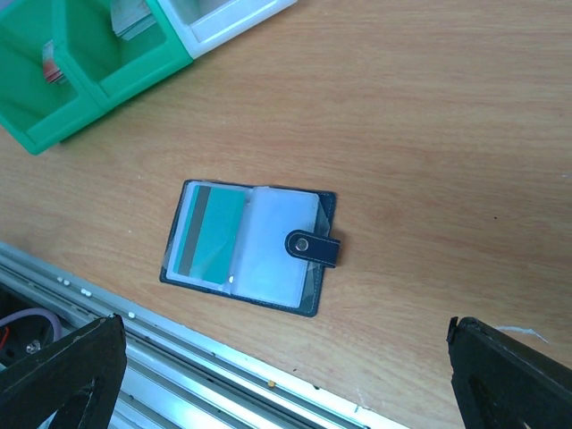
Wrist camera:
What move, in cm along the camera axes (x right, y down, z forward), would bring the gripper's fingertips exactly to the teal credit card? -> [-7.3, 0.7, 22.1]
